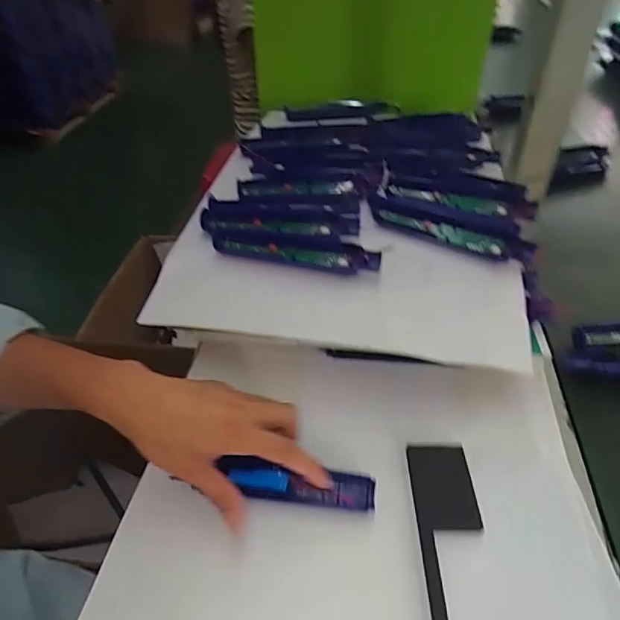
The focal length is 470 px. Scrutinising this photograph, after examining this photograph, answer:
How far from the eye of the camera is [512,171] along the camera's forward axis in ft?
1.89

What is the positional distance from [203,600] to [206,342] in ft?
0.79

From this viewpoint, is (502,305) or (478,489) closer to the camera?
(478,489)

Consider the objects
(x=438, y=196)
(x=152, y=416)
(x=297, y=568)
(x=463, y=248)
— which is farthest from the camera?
(x=438, y=196)

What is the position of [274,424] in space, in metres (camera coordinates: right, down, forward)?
(-0.029, 0.093, 0.384)

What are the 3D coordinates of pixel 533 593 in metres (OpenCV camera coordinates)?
(0.164, 0.207, 0.344)

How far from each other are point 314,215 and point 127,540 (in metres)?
0.36

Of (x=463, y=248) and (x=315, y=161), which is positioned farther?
(x=315, y=161)

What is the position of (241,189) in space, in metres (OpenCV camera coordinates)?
(-0.087, -0.151, 0.592)

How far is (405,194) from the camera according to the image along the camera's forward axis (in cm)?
58.1

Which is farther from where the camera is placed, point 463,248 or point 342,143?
point 342,143

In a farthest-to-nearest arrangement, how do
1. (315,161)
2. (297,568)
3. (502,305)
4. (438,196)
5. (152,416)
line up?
(315,161) > (438,196) > (502,305) > (297,568) > (152,416)

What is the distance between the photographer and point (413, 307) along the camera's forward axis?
471 millimetres

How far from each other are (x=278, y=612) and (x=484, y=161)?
0.56 meters

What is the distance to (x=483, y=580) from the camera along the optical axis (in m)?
0.36

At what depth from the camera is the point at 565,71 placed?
460mm

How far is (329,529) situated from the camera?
1.241 feet

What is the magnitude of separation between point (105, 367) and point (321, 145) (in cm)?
44.8

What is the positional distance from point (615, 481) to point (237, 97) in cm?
131.5

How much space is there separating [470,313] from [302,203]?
0.744ft

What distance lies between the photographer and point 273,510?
0.39 metres

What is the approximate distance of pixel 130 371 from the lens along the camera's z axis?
36.6 centimetres

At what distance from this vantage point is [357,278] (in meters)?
0.47
